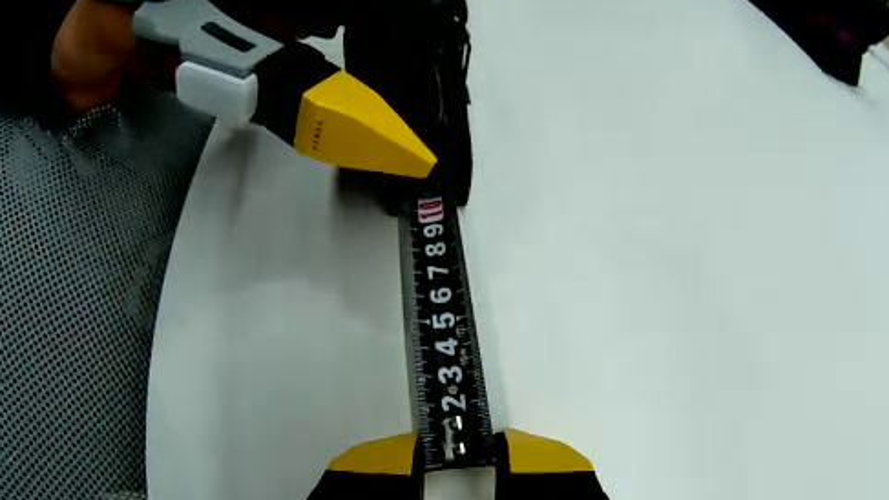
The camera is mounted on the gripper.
the black tape measure at (446, 371) width (centimetres): 2.2
the black tape measure at (446, 371) depth estimate (centimetres): 11.6
